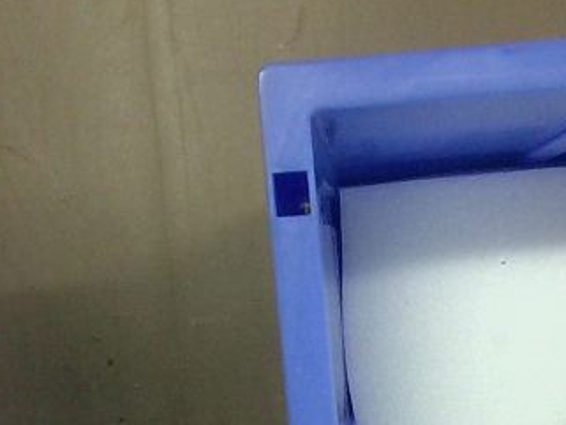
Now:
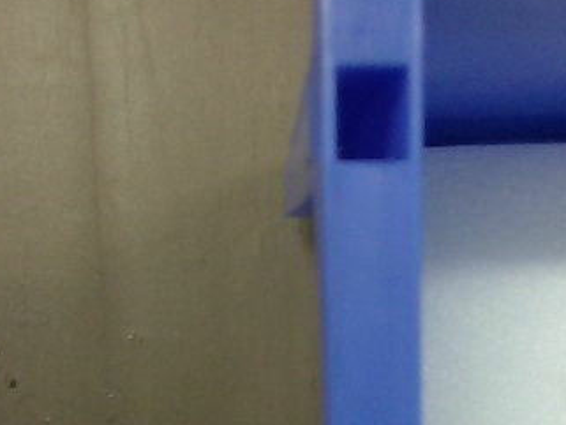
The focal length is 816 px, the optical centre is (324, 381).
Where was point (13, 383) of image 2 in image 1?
[110, 361]
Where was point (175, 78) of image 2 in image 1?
[217, 136]
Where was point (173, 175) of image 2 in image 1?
[218, 205]
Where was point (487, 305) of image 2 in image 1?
[444, 286]
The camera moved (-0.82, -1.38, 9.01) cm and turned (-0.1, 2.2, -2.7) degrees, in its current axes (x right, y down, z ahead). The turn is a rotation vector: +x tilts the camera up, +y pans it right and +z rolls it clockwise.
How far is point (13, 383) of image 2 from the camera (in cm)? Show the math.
Match in image 1: (110, 361)
Lens distortion: small
Corrected for the turn = (110, 361) rotated by (0.1, -2.2, 2.7) degrees = (77, 348)
Disparity in x = 77 − 13 = 64 px
Pixels from centre = 77 − 324 = -247 px
Depth = (focal length × move right − pixels from centre × move ahead) ÷ disparity = (816 × (-0.82) − (-247) × 9.01) ÷ 64 = (-669.12 − (-2225.47)) ÷ 64 = 1556.35 ÷ 64 = 24.3 cm
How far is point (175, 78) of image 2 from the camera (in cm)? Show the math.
Match in image 1: (217, 136)
Lens distortion: small
Corrected for the turn = (217, 136) rotated by (0.1, -2.2, 2.7) degrees = (197, 128)
Disparity in y = 128 − 78 = 50 px
Pixels from centre = 128 − 381 = -253 px
Depth = (focal length × move down − pixels from centre × move ahead) ÷ disparity = (816 × (-1.38) − (-253) × 9.01) ÷ 50 = (-1126.08 − (-2279.53)) ÷ 50 = 1153.45 ÷ 50 = 23.1 cm
